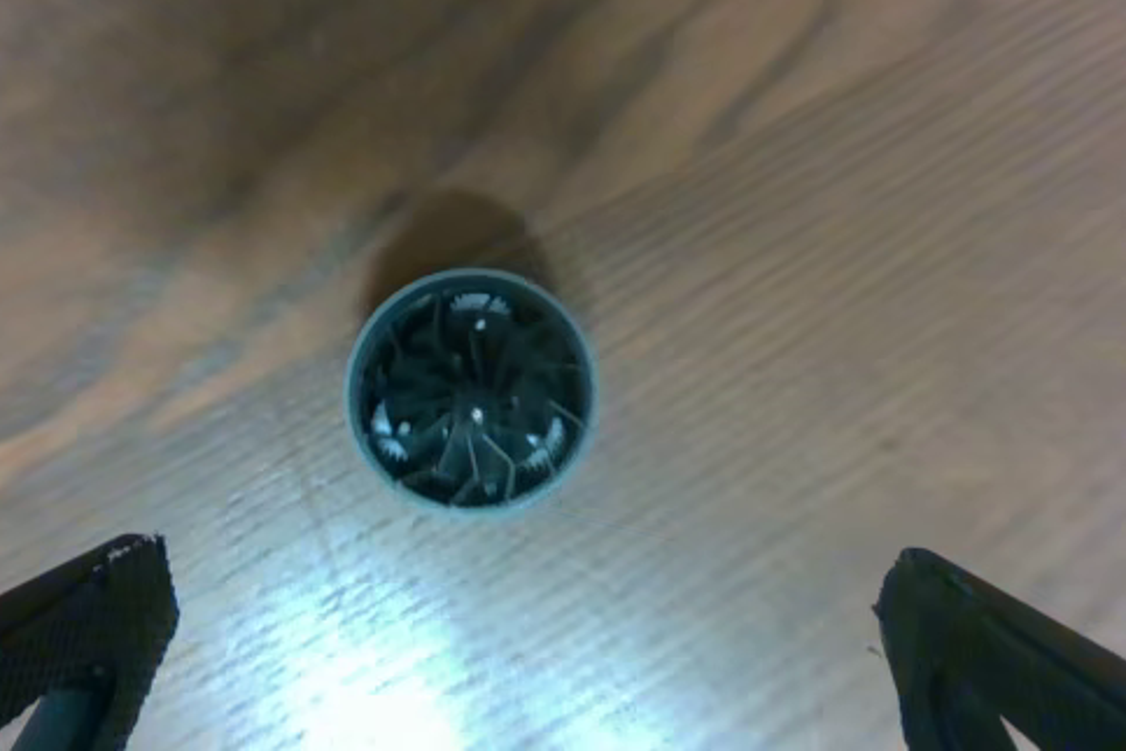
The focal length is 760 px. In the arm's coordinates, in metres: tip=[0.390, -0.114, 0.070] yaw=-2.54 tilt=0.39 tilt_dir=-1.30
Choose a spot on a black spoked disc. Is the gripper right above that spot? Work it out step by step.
Black spoked disc: at (469, 369)
Where the gripper would land: (480, 483)
Error right in the image: about -0.003 m
Error up in the image: about 0.023 m
Image right, in the arm's axes = (cos(yaw), sin(yaw)) = (cos(-2.54), sin(-2.54)) = (-0.824, -0.566)
Image up, in the arm's axes = (-sin(yaw), cos(yaw)) = (0.566, -0.824)
Move = error right * image right + error up * image up = -0.003 * (-0.824, -0.566) + 0.023 * (0.566, -0.824) = (0.015, -0.017) m
Target = tip + move = (0.390, -0.114) + (0.015, -0.017) = (0.405, -0.131) m
Distance to move = sqrt(0.015^2 + (-0.017)^2) = 0.023 m
Lined up (within 0.02 m)? 0.023 >= 0.02, so no
